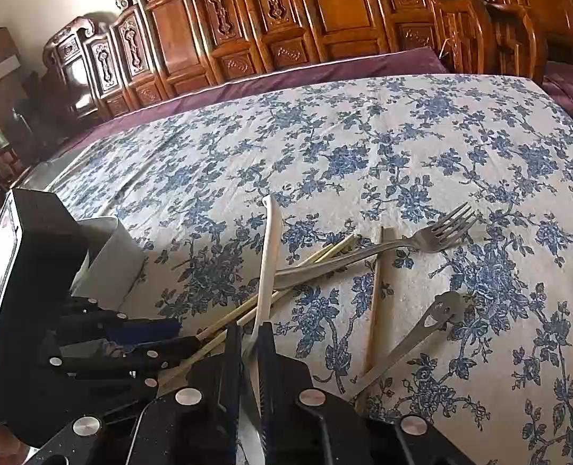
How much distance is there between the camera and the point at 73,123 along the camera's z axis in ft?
5.187

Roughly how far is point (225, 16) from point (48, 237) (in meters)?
1.333

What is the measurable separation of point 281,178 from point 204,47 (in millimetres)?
1134

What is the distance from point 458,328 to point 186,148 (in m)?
0.475

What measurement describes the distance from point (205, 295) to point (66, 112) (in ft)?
6.446

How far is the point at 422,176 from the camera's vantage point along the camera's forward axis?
1.012 feet

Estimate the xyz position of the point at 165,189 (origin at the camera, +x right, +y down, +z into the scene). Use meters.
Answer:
(-0.165, -0.061, 0.428)

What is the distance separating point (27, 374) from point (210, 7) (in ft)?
4.611

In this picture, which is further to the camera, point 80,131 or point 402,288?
point 80,131

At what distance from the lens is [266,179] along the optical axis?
372 millimetres

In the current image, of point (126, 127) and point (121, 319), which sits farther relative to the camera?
point (126, 127)

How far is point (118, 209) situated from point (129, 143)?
0.950ft

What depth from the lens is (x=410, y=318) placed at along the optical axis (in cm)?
20.5

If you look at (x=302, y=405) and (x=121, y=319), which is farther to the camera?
(x=121, y=319)

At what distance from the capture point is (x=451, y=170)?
0.304m

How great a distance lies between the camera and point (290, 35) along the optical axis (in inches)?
42.42

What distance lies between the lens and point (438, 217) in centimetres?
26.3

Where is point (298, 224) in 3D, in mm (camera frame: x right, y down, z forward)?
(11, -7, 301)

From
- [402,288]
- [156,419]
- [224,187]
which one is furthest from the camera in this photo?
[224,187]

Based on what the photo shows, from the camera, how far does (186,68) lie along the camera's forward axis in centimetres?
125.5

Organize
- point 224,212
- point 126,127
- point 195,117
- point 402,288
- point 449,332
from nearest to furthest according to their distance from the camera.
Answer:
point 449,332, point 402,288, point 224,212, point 195,117, point 126,127

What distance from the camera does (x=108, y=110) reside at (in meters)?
1.473

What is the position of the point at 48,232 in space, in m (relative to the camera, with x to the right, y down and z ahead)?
(-0.085, -0.001, 0.095)
